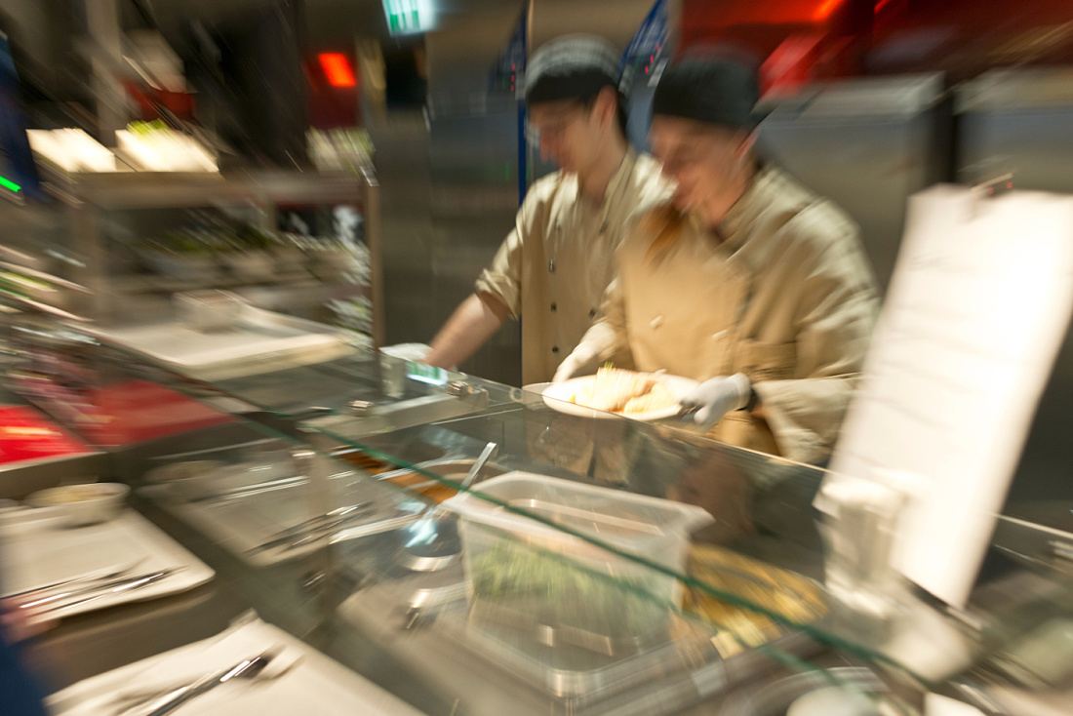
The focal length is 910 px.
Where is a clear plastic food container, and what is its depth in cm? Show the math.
Location: (582, 517)
Opposite edges: (460, 526), (688, 545)
Size in the image = √((688 - 460)² + (545 - 526)²) = 229 px
Actual size ≈ 23.5 cm
Depth = focal length · actual size / size in the image = 910 · 23.5 / 229 = 93.4 cm
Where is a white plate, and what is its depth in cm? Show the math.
Location: (576, 384)
Opposite edges: (525, 388), (696, 384)
Size in the image = √((696 - 525)² + (388 - 384)²) = 171 px
Actual size ≈ 33.3 cm
Depth = focal length · actual size / size in the image = 910 · 33.3 / 171 = 177.2 cm
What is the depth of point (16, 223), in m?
2.542
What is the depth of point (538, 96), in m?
2.336
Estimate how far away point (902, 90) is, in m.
2.019
